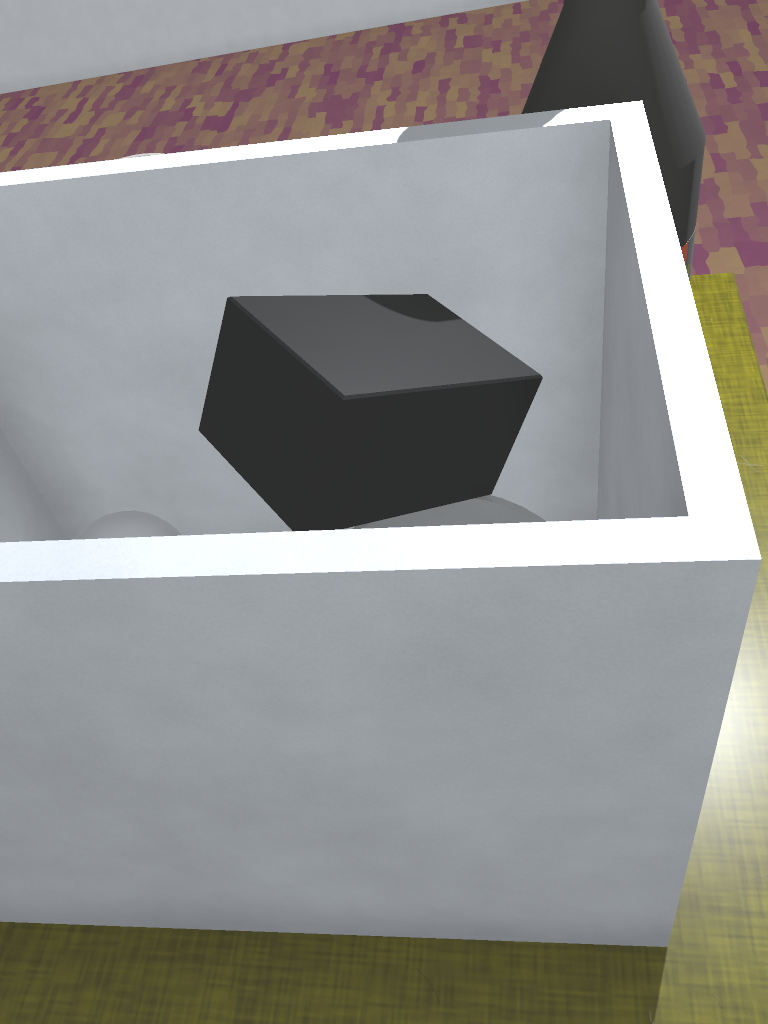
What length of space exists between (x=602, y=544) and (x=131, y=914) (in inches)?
10.59

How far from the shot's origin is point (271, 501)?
271 mm

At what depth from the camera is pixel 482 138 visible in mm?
304

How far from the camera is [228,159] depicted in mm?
319

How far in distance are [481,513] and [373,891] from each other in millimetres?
136

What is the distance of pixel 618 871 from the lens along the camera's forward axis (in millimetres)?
279

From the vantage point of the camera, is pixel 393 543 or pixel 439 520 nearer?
pixel 393 543

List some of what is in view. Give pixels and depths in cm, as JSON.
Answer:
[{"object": "box", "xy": [361, 405], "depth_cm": 24.4}]

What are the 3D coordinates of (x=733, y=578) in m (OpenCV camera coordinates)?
(0.067, 0.013, 0.172)

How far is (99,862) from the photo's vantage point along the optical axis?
1.018 ft

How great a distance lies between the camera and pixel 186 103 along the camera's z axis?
124.65 inches

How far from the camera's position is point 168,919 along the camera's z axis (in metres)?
0.349

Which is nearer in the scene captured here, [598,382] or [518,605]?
[518,605]

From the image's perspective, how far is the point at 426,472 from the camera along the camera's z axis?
0.284 metres

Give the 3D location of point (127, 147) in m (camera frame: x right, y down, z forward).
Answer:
(-0.851, -1.210, 2.983)

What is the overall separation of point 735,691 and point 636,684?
0.707 ft

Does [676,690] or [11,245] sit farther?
[11,245]

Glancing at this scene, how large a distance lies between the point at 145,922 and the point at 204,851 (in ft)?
0.280
